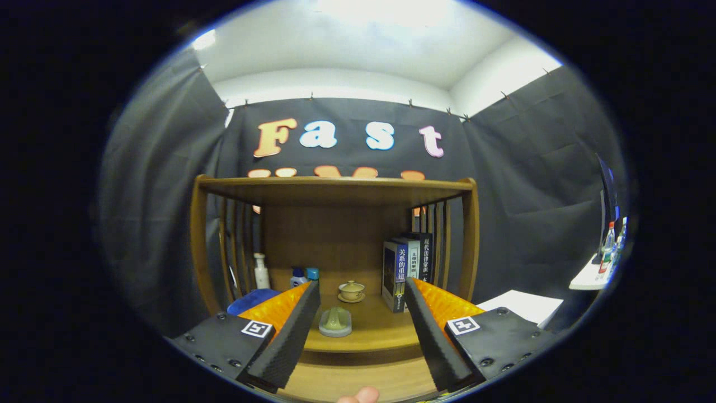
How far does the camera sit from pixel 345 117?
45.48 inches

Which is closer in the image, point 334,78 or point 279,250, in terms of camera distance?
point 279,250

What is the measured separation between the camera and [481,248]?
1.09 metres

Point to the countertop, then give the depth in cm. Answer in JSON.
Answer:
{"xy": [369, 330], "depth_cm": 35.6}

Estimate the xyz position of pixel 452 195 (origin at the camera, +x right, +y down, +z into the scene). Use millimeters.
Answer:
(204, -34, 381)

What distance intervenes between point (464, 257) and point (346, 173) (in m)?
0.88

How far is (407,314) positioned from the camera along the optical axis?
0.43m

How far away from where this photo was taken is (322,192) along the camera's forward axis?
0.37 metres

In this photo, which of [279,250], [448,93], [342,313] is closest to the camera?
[342,313]

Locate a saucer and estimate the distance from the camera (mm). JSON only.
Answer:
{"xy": [351, 300], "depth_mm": 518}

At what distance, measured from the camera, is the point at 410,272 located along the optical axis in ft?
1.48

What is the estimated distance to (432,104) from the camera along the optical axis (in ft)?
4.88

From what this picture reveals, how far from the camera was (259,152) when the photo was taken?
1010 millimetres

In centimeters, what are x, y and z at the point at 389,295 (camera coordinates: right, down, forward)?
(8.2, 30.4, 50.1)

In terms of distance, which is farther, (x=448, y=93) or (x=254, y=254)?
(x=448, y=93)

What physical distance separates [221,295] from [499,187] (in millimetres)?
2049

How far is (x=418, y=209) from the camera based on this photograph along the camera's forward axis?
0.62 metres

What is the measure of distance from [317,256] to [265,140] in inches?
37.92

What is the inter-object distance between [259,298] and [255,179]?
350mm
